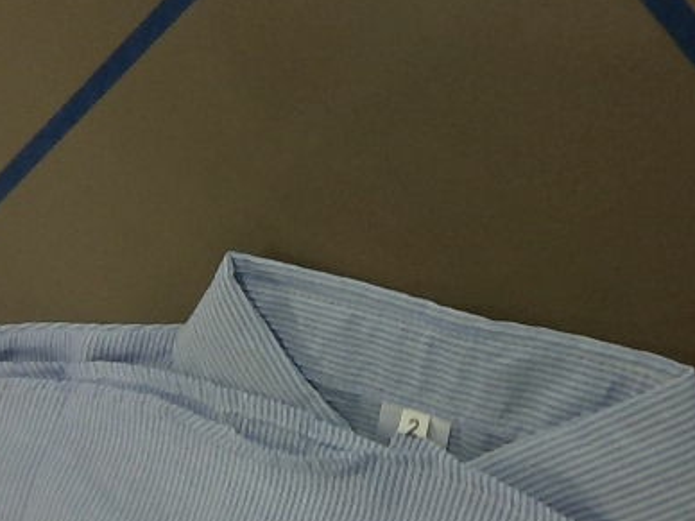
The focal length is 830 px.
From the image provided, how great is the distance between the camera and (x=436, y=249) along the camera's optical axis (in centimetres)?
27.8

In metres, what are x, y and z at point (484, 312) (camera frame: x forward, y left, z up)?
(0.273, -0.045, -0.017)

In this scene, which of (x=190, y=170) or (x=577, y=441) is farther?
(x=190, y=170)

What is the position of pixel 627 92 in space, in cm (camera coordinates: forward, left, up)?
(25.1, -8.6, 5.2)

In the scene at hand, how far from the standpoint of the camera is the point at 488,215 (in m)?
0.27

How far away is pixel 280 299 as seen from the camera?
30.0 cm

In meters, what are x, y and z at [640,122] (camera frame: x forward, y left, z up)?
(0.250, -0.090, 0.042)

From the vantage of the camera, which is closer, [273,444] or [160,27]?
[273,444]

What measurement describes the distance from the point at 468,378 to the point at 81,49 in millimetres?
197

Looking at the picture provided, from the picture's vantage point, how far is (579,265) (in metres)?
0.26

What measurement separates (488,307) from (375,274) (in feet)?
0.14

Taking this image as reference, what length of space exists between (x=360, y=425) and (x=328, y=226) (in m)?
0.07

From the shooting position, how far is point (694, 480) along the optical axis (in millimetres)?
233

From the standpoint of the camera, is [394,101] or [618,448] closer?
[618,448]

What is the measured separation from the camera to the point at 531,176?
264mm

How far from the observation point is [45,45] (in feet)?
1.10

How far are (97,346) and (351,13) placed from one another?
0.16 m

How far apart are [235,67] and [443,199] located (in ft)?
0.30

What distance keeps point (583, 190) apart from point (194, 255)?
14.5 centimetres

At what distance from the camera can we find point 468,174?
10.74 inches

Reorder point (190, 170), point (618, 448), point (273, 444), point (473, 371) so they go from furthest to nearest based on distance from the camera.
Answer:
point (190, 170), point (273, 444), point (473, 371), point (618, 448)

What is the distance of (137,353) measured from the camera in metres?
0.32

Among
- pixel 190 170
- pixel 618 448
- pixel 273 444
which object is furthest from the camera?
pixel 190 170
